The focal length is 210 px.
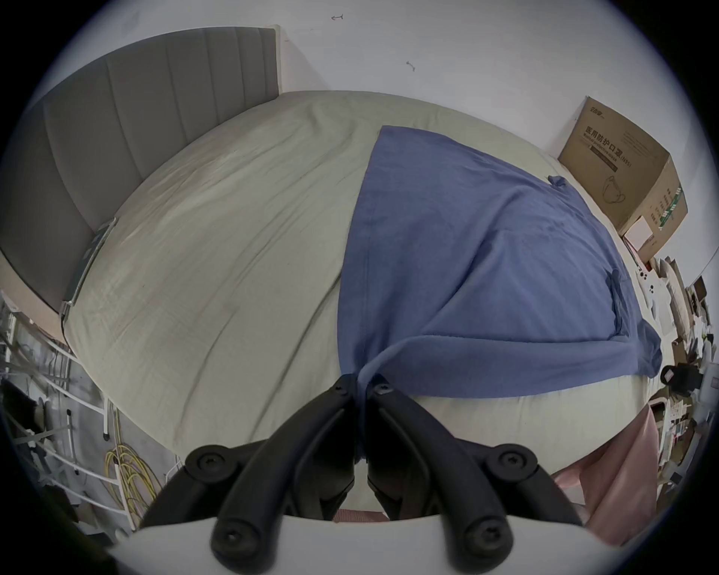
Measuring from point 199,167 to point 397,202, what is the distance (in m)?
0.328

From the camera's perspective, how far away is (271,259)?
0.161 meters

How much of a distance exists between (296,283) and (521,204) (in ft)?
1.048

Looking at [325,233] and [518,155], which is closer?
[325,233]

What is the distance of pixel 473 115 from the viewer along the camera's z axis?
0.686 m

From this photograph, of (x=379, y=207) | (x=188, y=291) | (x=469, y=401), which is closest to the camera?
(x=469, y=401)

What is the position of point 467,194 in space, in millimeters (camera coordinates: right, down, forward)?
(138, -121, 235)

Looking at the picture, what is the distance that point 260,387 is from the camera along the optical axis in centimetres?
11.2

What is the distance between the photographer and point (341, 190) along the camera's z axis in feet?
0.711

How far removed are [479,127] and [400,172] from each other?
628 mm

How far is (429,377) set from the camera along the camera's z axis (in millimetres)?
118

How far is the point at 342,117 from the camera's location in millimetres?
380

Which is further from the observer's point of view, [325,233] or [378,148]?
[378,148]

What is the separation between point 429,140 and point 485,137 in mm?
332

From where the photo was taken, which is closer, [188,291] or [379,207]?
[188,291]

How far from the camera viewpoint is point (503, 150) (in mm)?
416

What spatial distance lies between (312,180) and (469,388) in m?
0.252

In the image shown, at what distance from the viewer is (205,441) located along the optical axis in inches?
3.43

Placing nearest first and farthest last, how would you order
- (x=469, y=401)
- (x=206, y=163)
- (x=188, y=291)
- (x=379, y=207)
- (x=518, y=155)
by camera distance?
(x=469, y=401) < (x=188, y=291) < (x=379, y=207) < (x=206, y=163) < (x=518, y=155)

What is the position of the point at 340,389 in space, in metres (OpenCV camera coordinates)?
(-0.009, 0.047, 0.092)

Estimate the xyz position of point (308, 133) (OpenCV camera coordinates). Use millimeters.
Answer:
(-94, -282, 314)

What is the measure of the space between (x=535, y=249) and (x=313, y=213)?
25.2 centimetres

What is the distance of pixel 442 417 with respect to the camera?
110mm
